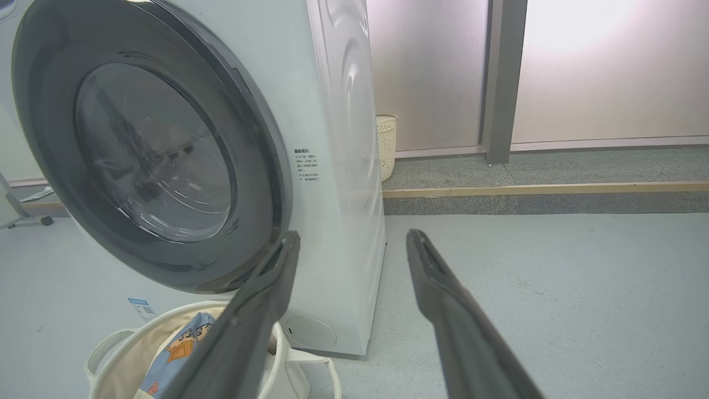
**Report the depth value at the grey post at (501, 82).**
Judging by eye, the grey post at (501, 82) is 105.0 centimetres from the camera.

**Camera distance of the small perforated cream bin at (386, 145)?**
The distance between the lens and the small perforated cream bin at (386, 145) is 106.6 centimetres.

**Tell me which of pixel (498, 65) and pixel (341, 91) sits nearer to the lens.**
Checking pixel (498, 65) against pixel (341, 91), the one with less depth is pixel (341, 91).

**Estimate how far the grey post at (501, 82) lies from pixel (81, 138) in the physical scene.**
The estimated distance from the grey post at (501, 82) to pixel (81, 138) is 125.7 centimetres.

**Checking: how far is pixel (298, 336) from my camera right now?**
The range from the camera to pixel (298, 336) is 58.4 centimetres.

